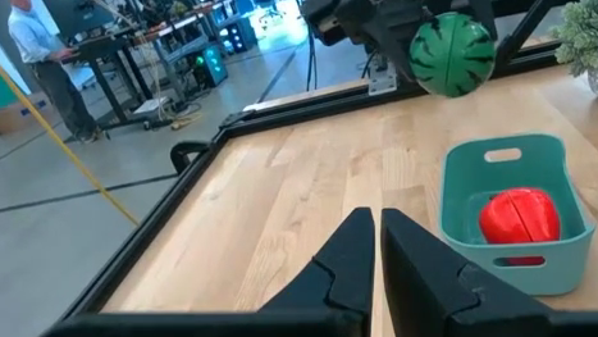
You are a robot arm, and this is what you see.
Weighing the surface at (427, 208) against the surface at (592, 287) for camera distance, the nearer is the surface at (592, 287).
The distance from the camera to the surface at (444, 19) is 27.8 cm.
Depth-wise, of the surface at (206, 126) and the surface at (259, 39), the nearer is the surface at (206, 126).
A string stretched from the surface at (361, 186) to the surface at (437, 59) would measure 24.3 cm.
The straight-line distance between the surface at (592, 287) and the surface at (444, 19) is 21.7 cm.
